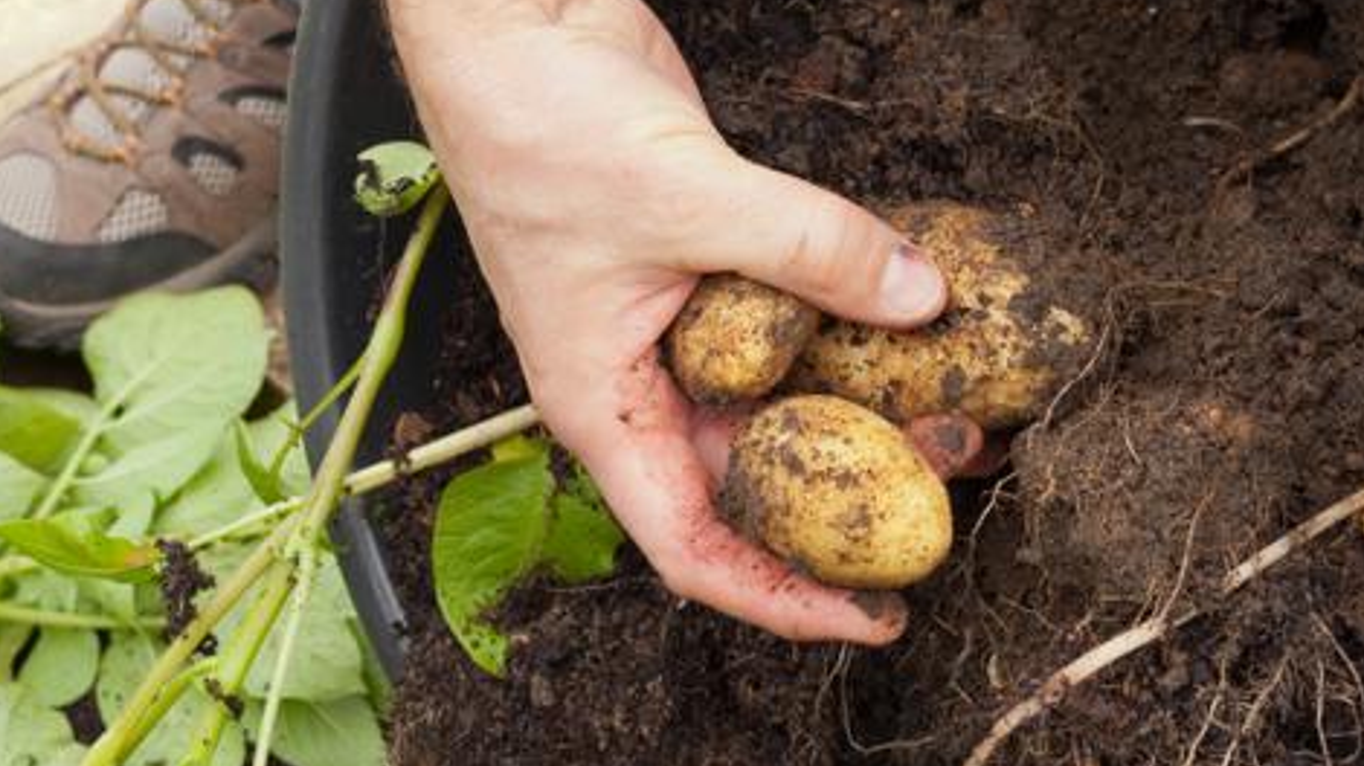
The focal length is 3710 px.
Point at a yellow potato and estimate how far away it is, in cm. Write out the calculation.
Position in the image: (964, 343)
Endpoints: (790, 378), (1081, 317)
Size in the image = sqrt((1081 - 790)^2 + (378 - 317)^2) = 297 px
True size ≈ 7.6 cm
Depth = focal length * true size / size in the image = 3710 * 7.6 / 297 = 94.9 cm
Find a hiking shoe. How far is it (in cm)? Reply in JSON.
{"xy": [137, 152], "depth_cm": 134.7}
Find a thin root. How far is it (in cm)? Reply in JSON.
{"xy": [1165, 628], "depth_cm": 91.5}
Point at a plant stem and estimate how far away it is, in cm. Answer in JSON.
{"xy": [178, 651], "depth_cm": 100.8}
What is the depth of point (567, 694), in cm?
99.4
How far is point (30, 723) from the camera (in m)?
1.15
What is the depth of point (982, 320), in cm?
94.3
